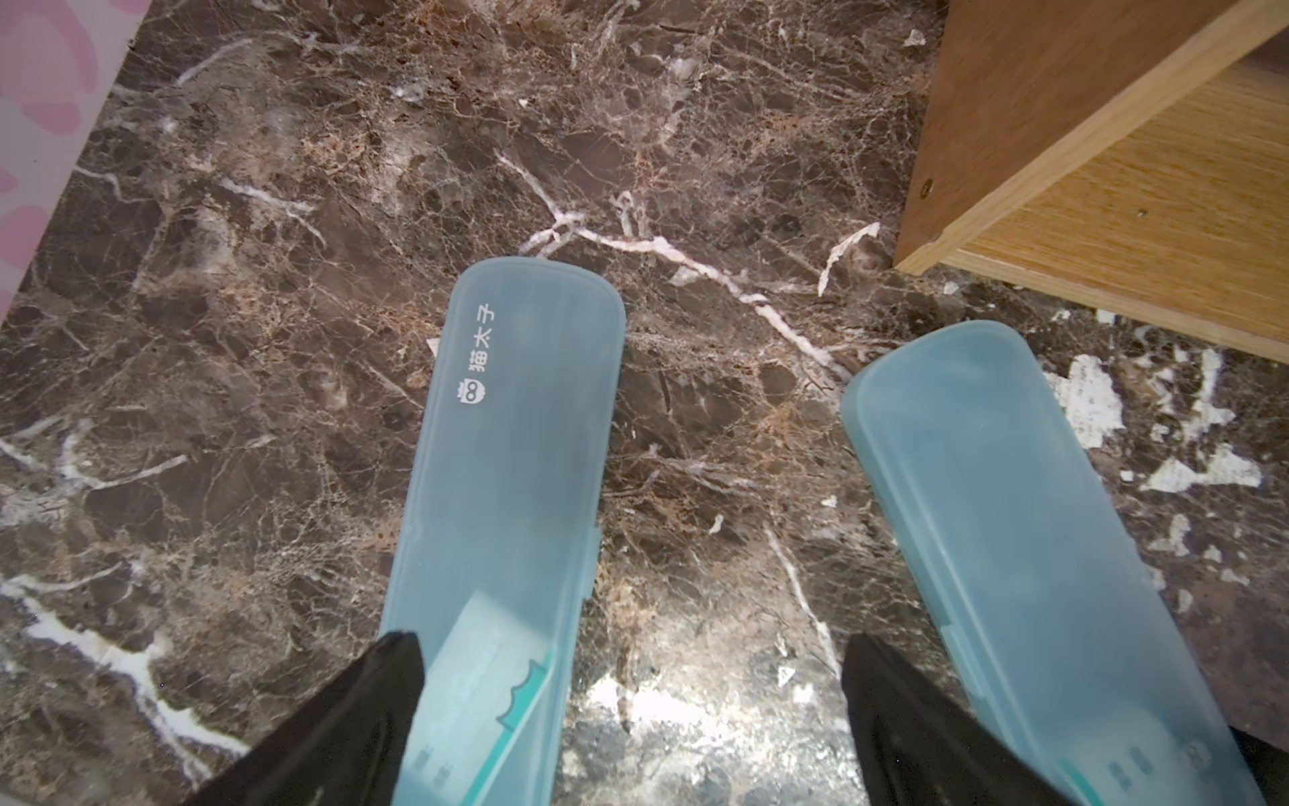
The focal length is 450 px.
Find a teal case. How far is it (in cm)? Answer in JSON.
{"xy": [499, 539], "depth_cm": 17.6}
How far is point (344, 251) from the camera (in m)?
0.209
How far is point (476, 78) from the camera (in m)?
0.219
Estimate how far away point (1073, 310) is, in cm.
19.8
